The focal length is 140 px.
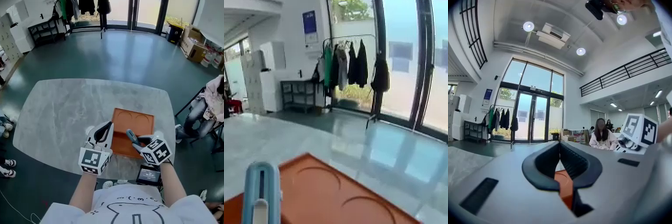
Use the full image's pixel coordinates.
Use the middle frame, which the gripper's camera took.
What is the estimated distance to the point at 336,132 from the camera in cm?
244.2

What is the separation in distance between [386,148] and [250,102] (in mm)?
3659

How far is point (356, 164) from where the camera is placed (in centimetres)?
40.6

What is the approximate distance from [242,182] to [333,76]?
2.723m

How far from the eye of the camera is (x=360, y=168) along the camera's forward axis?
1.283 feet

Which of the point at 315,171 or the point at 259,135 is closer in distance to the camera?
the point at 315,171

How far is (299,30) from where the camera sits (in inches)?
121.72

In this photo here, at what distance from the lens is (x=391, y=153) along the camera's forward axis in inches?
78.53

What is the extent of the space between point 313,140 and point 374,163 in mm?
221

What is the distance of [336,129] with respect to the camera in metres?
2.570

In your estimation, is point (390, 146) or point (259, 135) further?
point (390, 146)

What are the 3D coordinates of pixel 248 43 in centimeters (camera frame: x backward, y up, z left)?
(-385.2, 223.6, 230.7)

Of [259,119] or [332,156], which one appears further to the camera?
[259,119]

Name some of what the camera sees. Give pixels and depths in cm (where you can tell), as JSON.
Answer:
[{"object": "tray", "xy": [346, 206]}, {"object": "knife", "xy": [258, 206], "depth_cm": 7.4}]

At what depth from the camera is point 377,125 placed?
2953mm

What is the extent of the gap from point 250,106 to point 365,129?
10.611 feet

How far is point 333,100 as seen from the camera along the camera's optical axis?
3577 mm

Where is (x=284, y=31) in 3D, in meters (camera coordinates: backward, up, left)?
(-3.248, 1.897, 0.987)
